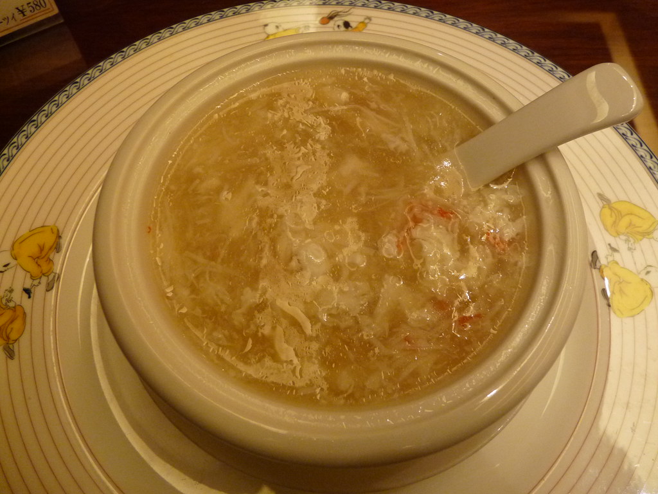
The camera sees the rim of ceramic pot at a depth of 0.151 meters.
The rim of ceramic pot has a width of 0.137 meters.
Going straight from the white ceramic spoon at (550, 122) to the rim of ceramic pot at (278, 415) covers 0.120 meters.
